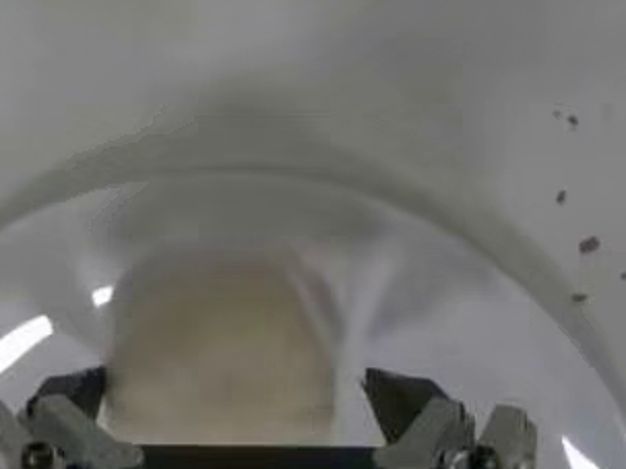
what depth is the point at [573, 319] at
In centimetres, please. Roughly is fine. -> 28 centimetres
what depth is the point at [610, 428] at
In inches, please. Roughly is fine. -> 11 inches
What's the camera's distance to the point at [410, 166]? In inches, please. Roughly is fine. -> 11 inches
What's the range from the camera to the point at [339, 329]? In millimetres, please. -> 256 millimetres
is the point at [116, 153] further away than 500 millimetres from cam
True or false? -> false
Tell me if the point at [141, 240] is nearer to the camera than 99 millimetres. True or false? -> false
